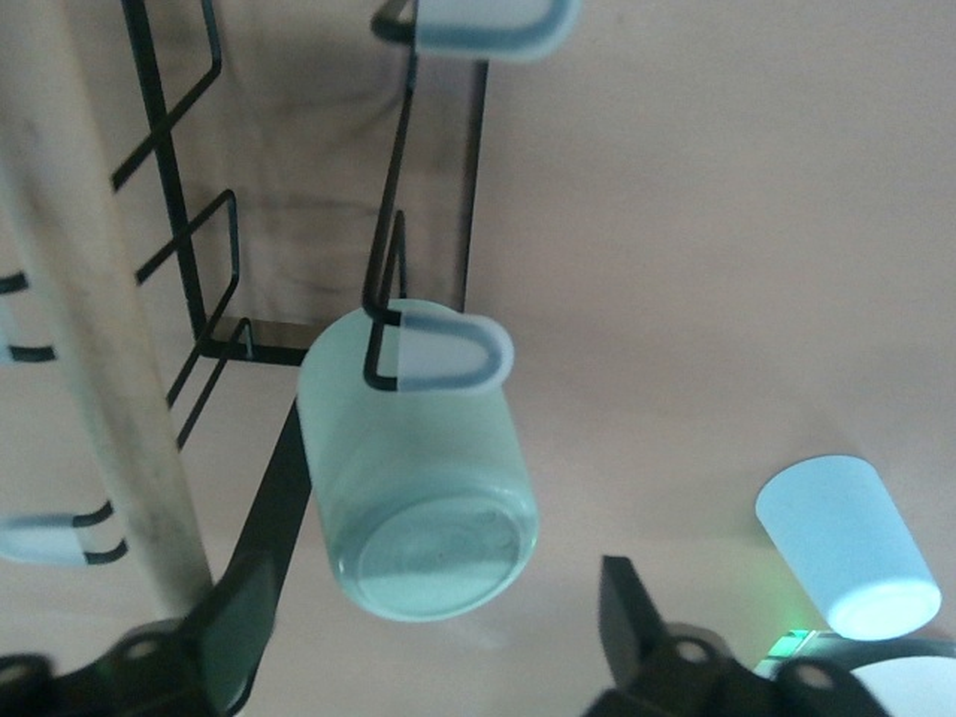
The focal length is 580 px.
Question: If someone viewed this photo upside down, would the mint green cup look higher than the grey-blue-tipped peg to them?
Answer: yes

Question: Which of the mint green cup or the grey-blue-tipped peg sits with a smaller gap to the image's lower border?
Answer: the mint green cup

